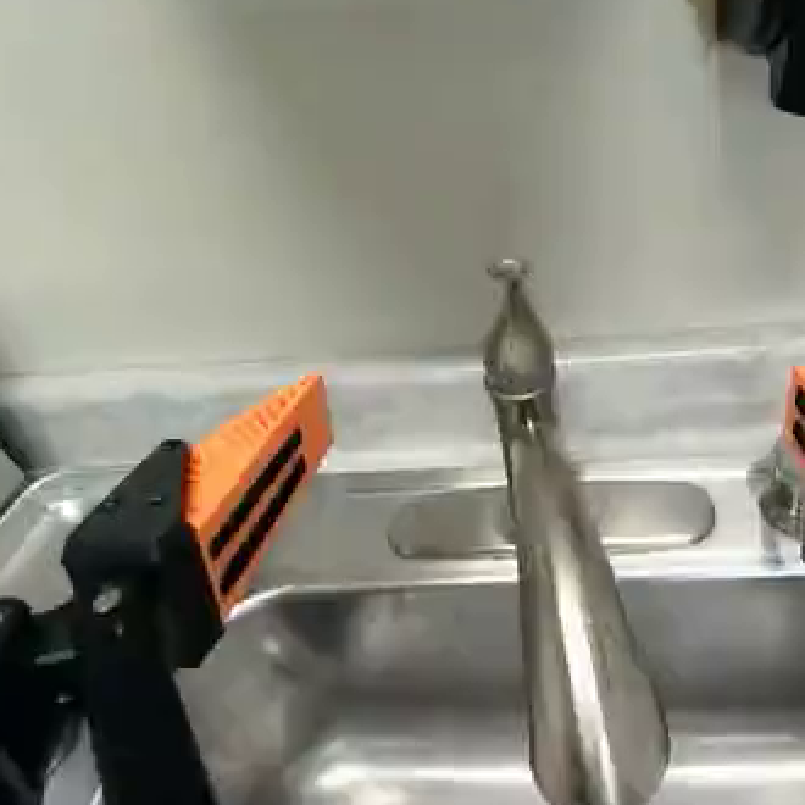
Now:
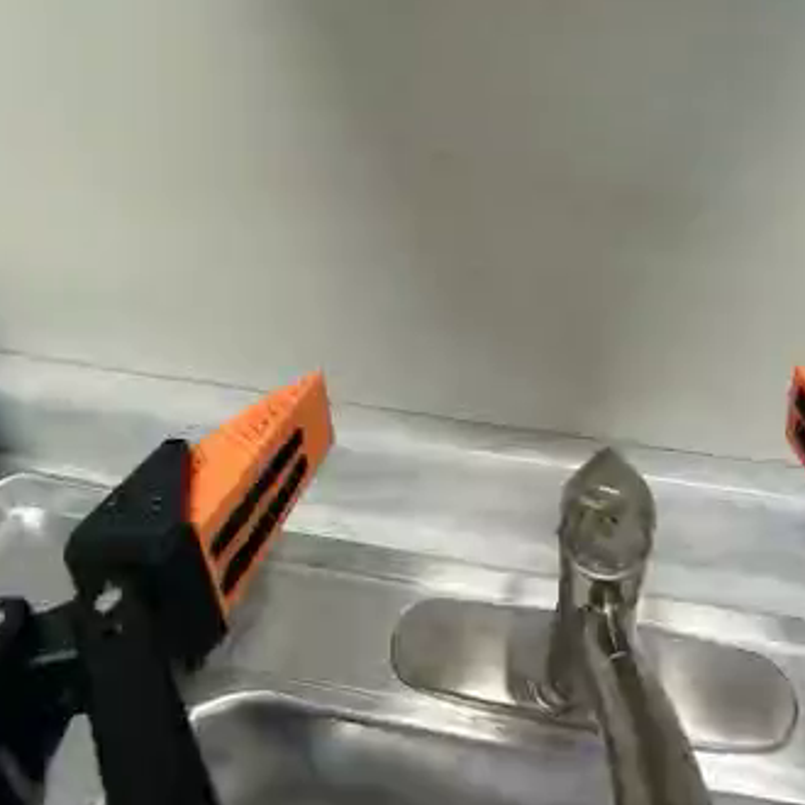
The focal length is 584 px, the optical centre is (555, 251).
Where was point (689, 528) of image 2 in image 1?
[615, 395]
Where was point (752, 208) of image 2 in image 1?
[584, 119]
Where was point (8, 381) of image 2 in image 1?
[48, 396]
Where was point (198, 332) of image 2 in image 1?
[196, 316]
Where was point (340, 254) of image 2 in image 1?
[296, 221]
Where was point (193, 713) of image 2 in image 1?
[236, 609]
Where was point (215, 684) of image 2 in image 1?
[251, 586]
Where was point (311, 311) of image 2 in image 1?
[282, 276]
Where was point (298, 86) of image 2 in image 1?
[242, 91]
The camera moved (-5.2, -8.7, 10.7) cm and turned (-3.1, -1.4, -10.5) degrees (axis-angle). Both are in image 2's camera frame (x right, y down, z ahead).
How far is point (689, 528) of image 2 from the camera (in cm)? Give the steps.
Match in image 1: (615, 395)
Lens distortion: small
Corrected for the turn = (615, 395) rotated by (3.1, 1.4, 10.5) degrees = (604, 372)
Shift in y = 372 - 528 = -156 px
Pixels from centre = 372 - 251 = 121 px
Depth = (focal length * move down - pixels from centre * move ahead) / shift = (584 * (-8.7) - 121 * 10.7) / (-156) = (-5080.8 - 1294.7) / (-156) = -6375.5 / (-156) = 40.9 cm
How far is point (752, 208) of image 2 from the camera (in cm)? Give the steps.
Match in image 1: (584, 119)
Lens distortion: small
Corrected for the turn = (584, 119) rotated by (3.1, 1.4, 10.5) degrees = (626, 94)
Shift in x = 626 - 752 = -126 px
Pixels from centre = 626 - 555 = 71 px
Depth = (focal length * move right - pixels from centre * move ahead) / shift = (584 * (-5.2) - 71 * 10.7) / (-126) = (-3036.8 - 759.7) / (-126) = -3796.5 / (-126) = 30.1 cm
